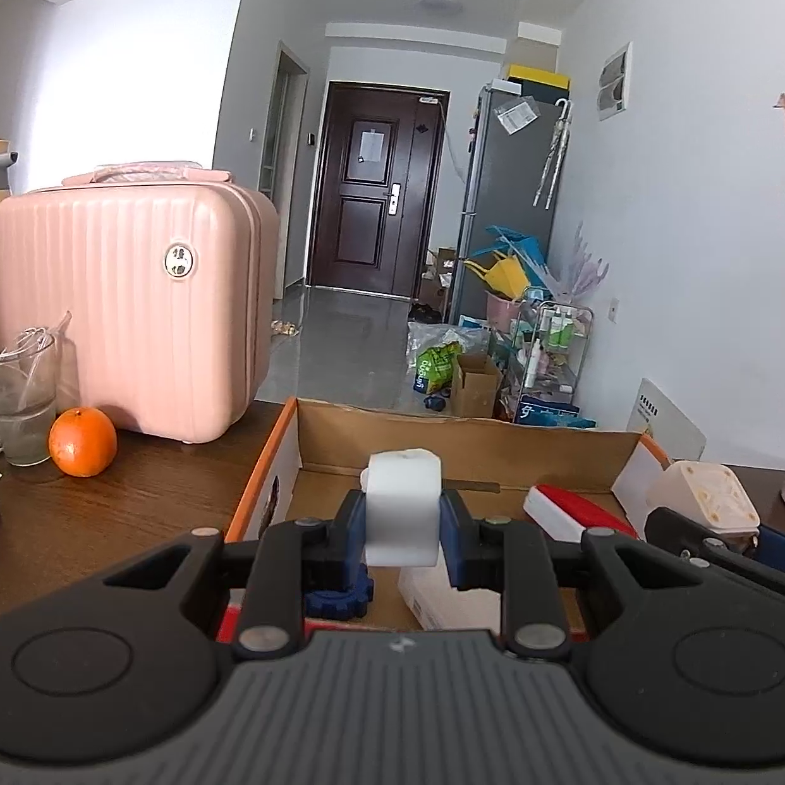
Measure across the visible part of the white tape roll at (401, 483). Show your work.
Actual size ≈ 3.7 cm
Edges: (401, 450), (401, 566)
Size in the image = 566 - 450 = 116 px
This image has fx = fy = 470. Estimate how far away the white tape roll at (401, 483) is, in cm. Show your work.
Distance from the camera = focal length * actual size / size in the image = 470 * 3.7 / 116 = 15.0 cm
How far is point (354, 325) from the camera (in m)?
3.65
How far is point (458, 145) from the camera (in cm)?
404.6
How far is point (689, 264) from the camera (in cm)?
116.1
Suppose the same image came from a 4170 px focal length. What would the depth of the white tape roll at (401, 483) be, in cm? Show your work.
Distance from the camera = focal length * actual size / size in the image = 4170 * 3.7 / 116 = 133.0 cm
